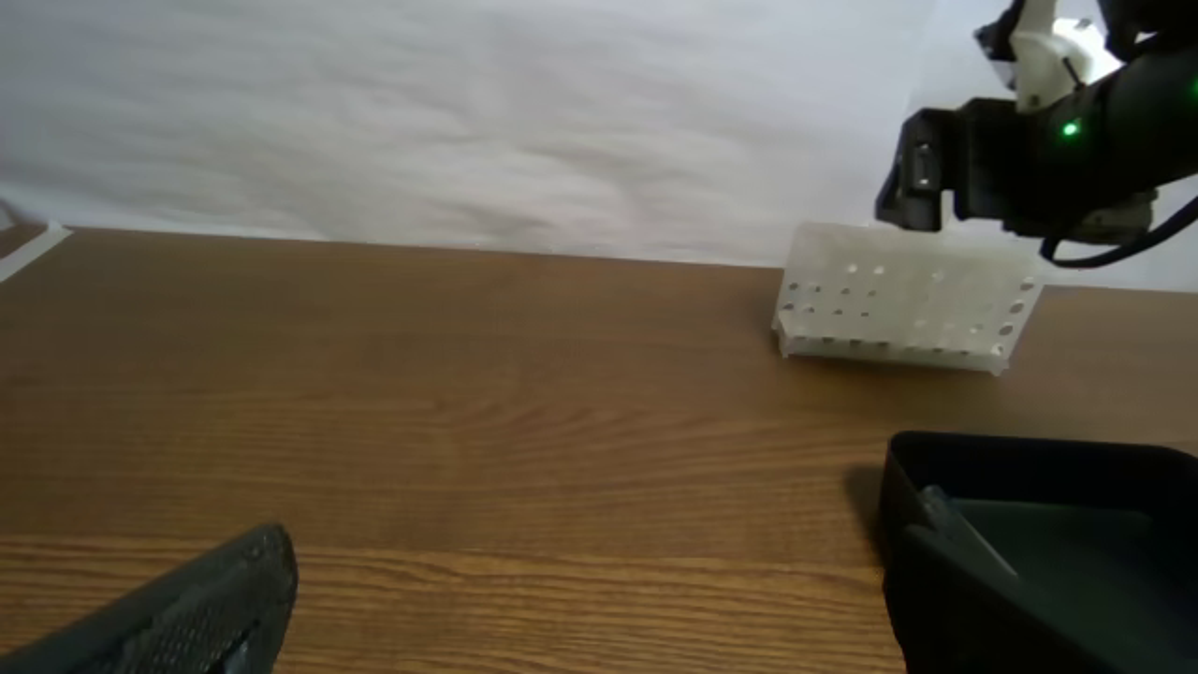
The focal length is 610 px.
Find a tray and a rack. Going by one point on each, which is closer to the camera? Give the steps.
Tray: at (1049, 506), depth ≈ 35.1 cm
Rack: at (908, 302), depth ≈ 45.7 cm
Compare the depths: 35.1 < 45.7
Closer: tray
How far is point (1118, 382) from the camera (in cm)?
48.0
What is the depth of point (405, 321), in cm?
49.8
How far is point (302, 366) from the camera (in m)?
0.435
